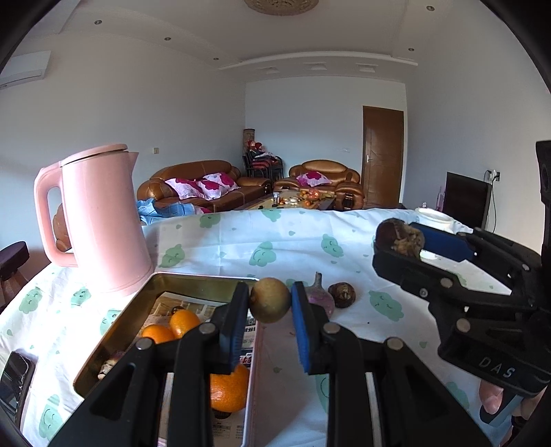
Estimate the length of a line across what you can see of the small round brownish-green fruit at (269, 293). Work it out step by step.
Actual size ≈ 2.6 cm
Opposite edges: (269, 277), (269, 323)
Size in pixels = 323 − 277 = 46 px
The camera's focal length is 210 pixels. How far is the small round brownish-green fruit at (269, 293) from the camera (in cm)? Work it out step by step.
Distance from the camera = focal length × actual size ÷ size in pixels = 210 × 2.6 ÷ 46 = 11.9 cm
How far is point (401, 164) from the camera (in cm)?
351.6
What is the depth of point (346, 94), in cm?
340.0
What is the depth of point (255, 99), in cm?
407.7
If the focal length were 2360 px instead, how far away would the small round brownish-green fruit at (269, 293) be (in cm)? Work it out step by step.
Distance from the camera = focal length × actual size ÷ size in pixels = 2360 × 2.6 ÷ 46 = 133.4 cm
